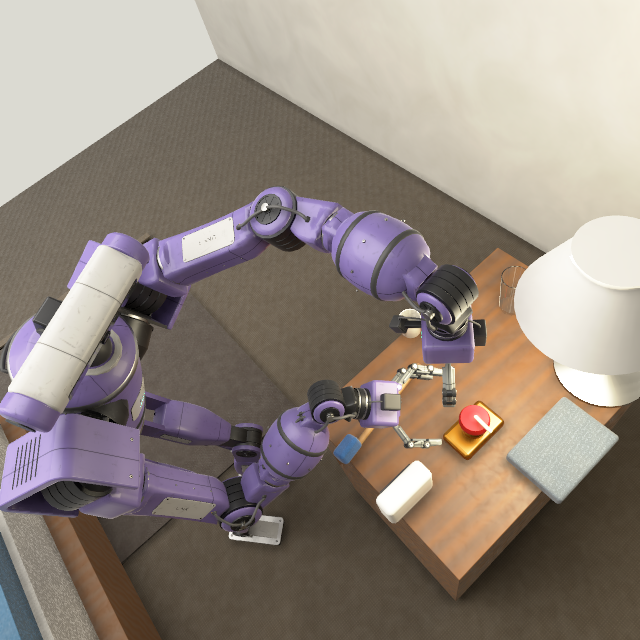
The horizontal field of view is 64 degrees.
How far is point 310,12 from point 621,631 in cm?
280.0

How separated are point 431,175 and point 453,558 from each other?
78.82 inches

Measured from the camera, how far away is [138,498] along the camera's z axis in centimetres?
92.3

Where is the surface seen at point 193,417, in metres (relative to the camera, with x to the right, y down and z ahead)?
(-0.370, 0.285, 1.504)

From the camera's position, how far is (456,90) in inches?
82.06

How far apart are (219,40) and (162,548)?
10.531 feet

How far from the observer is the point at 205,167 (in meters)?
3.156

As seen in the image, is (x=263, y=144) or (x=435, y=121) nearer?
(x=435, y=121)

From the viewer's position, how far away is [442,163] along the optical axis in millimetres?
2487

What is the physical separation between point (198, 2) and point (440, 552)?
3630mm

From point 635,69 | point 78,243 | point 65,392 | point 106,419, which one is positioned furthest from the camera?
point 78,243

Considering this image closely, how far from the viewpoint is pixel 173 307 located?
111.1 centimetres

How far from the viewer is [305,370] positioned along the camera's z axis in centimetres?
228.2

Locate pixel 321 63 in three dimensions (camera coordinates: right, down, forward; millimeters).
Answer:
(8, -1364, 2732)

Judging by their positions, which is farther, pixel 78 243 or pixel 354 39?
pixel 78 243

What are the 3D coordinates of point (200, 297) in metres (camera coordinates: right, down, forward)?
(-0.612, -0.115, 2.629)

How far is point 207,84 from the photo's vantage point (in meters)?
3.623

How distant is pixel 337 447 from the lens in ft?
4.018

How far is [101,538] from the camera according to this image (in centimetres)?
194.4

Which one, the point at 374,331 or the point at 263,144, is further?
the point at 263,144

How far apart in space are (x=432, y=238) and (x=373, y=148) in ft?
2.407

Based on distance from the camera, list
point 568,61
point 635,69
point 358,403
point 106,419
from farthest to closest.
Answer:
point 568,61 > point 635,69 > point 358,403 > point 106,419

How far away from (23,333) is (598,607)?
180.6 cm
